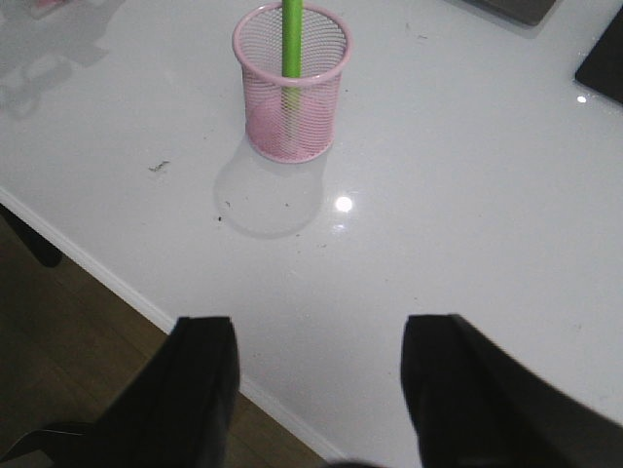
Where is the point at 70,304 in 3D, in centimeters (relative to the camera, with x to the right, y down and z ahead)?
(-55.7, 19.2, 113.3)

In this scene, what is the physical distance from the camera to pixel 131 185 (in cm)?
40.4

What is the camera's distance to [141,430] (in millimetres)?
78

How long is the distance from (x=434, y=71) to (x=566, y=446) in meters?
0.472

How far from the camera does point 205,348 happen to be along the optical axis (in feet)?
0.325

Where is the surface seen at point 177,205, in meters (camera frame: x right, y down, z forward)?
(-0.108, -0.014, 0.397)

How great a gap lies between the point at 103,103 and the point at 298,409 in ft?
1.057

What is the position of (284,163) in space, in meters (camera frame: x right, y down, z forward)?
(-0.021, -0.052, 0.423)

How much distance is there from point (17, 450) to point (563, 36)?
106.6 centimetres

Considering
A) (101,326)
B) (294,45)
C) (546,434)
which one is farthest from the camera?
(101,326)

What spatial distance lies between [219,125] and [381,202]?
16.4cm

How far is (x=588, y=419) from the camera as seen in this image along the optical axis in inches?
2.91

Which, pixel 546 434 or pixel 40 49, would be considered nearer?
pixel 546 434

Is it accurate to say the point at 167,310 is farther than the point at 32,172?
No

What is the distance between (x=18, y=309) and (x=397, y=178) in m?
1.052

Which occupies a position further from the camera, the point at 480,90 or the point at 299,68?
the point at 480,90

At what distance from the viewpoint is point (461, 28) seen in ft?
1.735

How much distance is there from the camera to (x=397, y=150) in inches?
17.25

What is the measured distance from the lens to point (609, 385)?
1.119 feet

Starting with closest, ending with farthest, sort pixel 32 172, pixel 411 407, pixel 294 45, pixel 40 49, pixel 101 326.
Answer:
pixel 411 407 → pixel 294 45 → pixel 32 172 → pixel 40 49 → pixel 101 326

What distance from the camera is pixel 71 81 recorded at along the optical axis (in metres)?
0.459

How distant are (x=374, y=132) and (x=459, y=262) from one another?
145 millimetres

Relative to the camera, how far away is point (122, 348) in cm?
108.7
